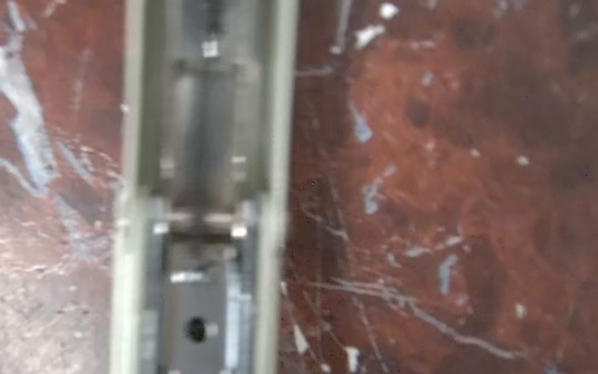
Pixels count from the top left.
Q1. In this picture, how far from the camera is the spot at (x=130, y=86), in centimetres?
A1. 9.7

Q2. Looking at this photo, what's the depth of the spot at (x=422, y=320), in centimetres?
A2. 10.5

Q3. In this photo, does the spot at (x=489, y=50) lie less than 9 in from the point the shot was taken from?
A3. Yes

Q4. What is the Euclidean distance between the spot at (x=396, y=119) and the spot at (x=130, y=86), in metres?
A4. 0.054

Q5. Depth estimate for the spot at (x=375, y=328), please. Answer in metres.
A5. 0.104

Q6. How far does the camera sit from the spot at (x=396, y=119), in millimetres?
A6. 104

